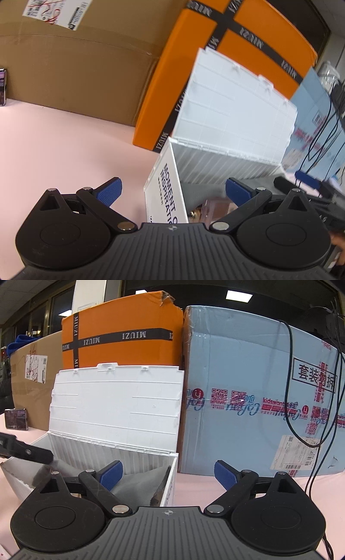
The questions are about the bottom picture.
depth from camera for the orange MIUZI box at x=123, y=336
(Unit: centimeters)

About 18.8 cm

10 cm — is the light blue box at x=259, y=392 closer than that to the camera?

No

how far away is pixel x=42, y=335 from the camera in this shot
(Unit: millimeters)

About 2003 mm

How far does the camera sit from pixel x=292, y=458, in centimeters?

About 23.8 cm

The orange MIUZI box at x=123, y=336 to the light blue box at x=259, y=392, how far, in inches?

About 8.3 in

